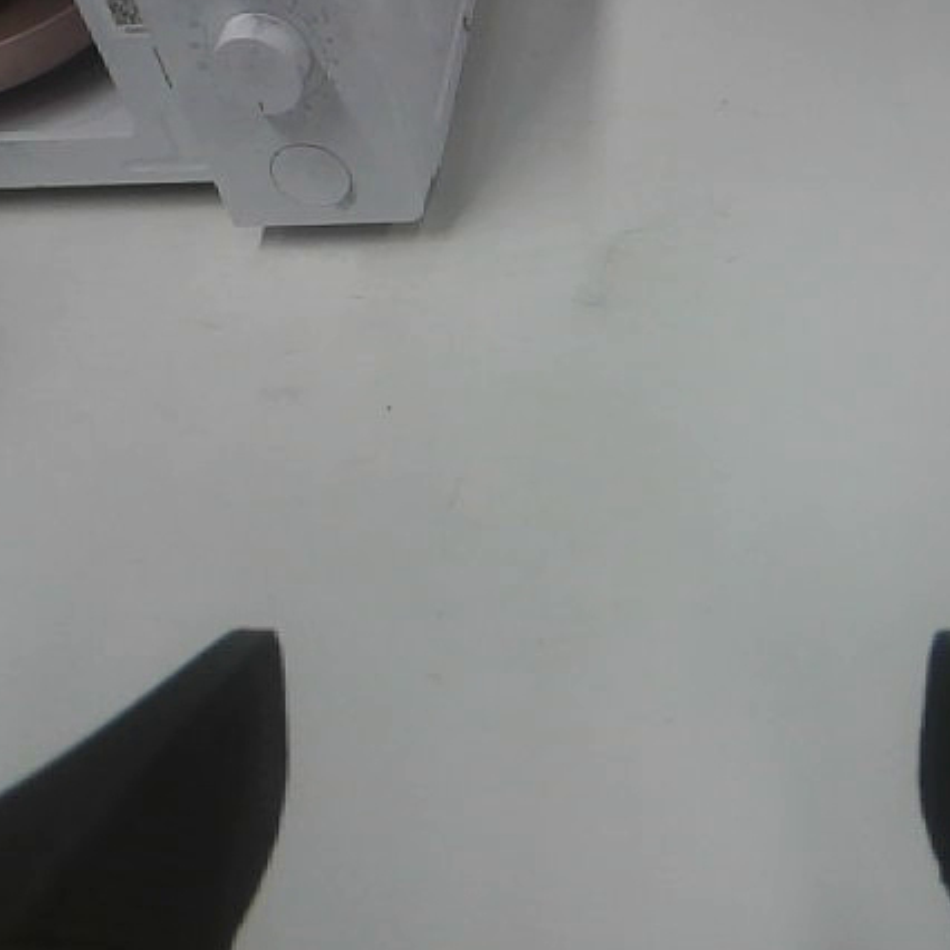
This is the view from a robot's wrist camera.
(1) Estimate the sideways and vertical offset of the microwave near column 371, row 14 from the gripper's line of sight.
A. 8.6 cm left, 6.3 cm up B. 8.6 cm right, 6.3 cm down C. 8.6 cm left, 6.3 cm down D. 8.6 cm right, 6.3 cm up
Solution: A. 8.6 cm left, 6.3 cm up
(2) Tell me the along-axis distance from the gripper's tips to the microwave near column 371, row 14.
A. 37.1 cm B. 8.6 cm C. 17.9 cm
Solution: A. 37.1 cm
